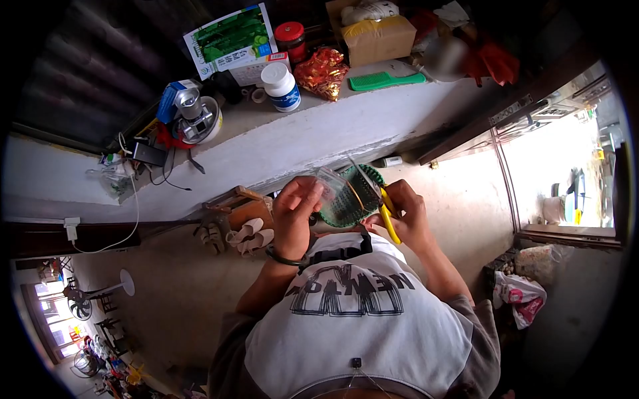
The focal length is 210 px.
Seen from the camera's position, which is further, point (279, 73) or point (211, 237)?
point (211, 237)

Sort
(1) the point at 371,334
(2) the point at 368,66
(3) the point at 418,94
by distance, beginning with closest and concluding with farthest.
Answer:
(1) the point at 371,334 → (2) the point at 368,66 → (3) the point at 418,94

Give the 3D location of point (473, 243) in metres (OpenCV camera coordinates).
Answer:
(1.391, 0.431, 1.388)

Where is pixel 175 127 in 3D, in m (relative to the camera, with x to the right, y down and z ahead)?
(-0.397, -0.191, 0.451)

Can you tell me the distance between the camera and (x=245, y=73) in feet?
1.304

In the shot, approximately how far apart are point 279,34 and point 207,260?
177.1 centimetres

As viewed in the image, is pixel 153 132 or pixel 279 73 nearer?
pixel 279 73

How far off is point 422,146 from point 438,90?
815 millimetres

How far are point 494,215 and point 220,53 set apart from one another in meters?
2.204

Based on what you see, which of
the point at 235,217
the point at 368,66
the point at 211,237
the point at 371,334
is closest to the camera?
the point at 371,334

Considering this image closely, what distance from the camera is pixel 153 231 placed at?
5.264 feet

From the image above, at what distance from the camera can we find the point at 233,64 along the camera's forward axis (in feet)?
1.202

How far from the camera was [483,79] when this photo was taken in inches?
16.83

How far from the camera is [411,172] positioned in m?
1.372

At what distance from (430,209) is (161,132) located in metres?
1.639

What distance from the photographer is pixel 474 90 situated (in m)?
0.460

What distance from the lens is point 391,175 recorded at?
140.5cm

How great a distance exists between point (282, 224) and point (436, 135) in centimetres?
120.0

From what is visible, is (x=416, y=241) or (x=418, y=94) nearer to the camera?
(x=416, y=241)

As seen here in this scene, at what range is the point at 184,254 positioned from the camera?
5.216 feet

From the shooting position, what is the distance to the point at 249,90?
0.454 meters

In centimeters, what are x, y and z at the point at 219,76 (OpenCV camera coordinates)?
(-22.0, -26.9, 36.7)

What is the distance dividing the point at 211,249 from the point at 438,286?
1676 mm
